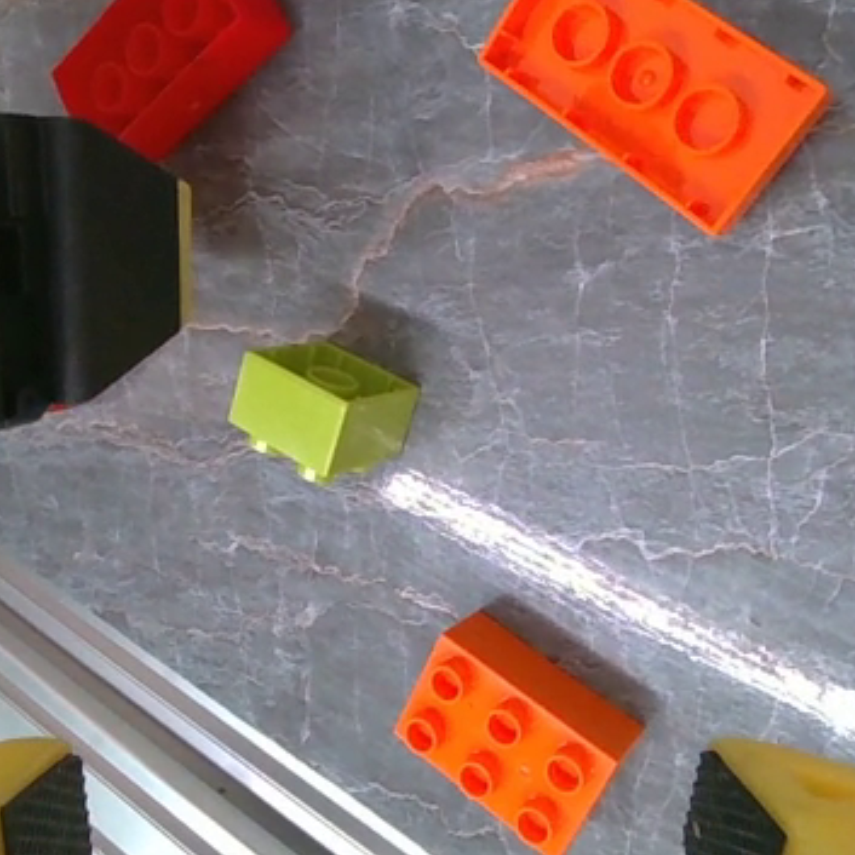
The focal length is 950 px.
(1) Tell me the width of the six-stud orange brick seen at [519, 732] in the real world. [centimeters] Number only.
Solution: 4.7
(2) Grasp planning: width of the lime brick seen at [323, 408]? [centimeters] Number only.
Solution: 4.5
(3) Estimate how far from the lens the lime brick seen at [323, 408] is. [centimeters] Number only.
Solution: 21.3
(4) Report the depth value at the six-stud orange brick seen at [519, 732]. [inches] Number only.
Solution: 8.2
